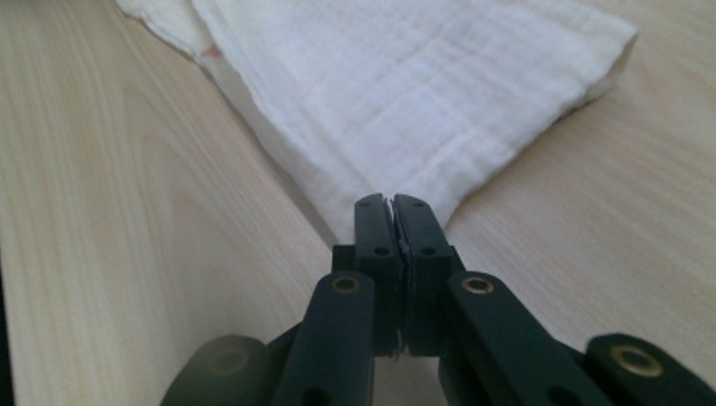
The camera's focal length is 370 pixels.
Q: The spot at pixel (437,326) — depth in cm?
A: Roughly 7.4 cm.
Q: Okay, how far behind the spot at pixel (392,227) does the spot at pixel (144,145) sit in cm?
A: The spot at pixel (144,145) is farther by 7.7 cm.
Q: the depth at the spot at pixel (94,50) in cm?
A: 21.1 cm from the camera.
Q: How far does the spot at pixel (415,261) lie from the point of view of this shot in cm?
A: The camera is 7.4 cm from the spot at pixel (415,261).
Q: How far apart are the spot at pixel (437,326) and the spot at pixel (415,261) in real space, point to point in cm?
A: 1.4 cm or so.
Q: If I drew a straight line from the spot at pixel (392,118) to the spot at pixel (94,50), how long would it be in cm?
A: roughly 19.4 cm
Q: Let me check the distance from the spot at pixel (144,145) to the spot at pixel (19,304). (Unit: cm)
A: Straight line: 7.5 cm.
